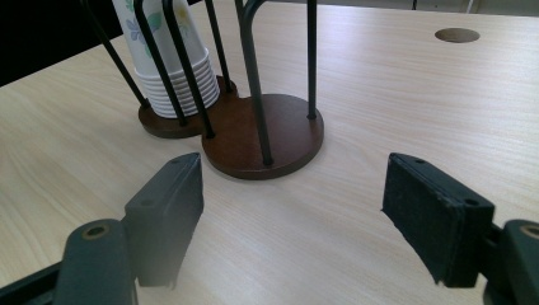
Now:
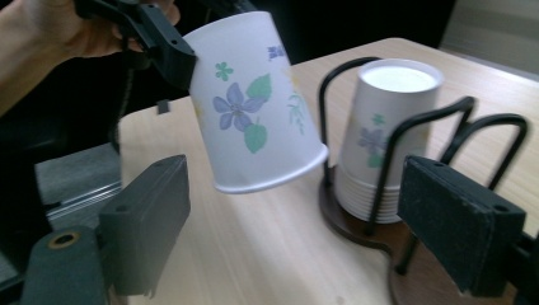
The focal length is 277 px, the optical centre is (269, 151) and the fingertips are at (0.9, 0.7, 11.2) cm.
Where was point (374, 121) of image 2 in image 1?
[129, 8]
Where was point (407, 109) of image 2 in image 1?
out of view
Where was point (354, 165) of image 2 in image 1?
[140, 61]
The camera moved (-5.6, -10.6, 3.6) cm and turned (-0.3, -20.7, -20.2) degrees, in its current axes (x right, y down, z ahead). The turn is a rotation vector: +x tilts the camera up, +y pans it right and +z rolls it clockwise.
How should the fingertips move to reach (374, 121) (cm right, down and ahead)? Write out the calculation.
Same point in image 1: (129, 8)
Lens distortion: small
With the camera's turn undone = (129, 8) rotated by (0.3, 20.7, 20.2) degrees = (289, -3)
Disparity in y = -3 - 121 = -124 px
Pixels from centre = -3 - 151 = -154 px
Depth = (focal length · move down - pixels from centre · move ahead) / disparity = (277 · (-10.6) - (-154) · 3.6) / (-124) = (-2936.2 - (-554.4)) / (-124) = -2381.8 / (-124) = 19.2 cm
Right of the camera = (x - centre x) · depth / focal length = (374 - 269) · 19.2 / 277 = 7.3 cm
Down from the camera = (y - centre y) · depth / focal length = (121 - 151) · 19.2 / 277 = -2.1 cm
From the fingertips = (right, down, depth) - fingertips = (7.3, -2.1, 19.2) - (0.9, 0.7, 11.2) = (6.4, -2.8, 8.0) cm
Between the fingers? no
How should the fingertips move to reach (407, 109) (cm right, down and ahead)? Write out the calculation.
Same point in image 1: out of view, so can't triangulate
Estimated depth ≈ 17.7 cm
Right of the camera = (x - centre x) · depth / focal length = (407 - 269) · 17.7 / 277 = 8.8 cm
Down from the camera = (y - centre y) · depth / focal length = (109 - 151) · 17.7 / 277 = -2.7 cm
From the fingertips = (right, down, depth) - fingertips = (8.8, -2.7, 17.7) - (0.9, 0.7, 11.2) = (7.9, -3.4, 6.5) cm
Between the fingers? no
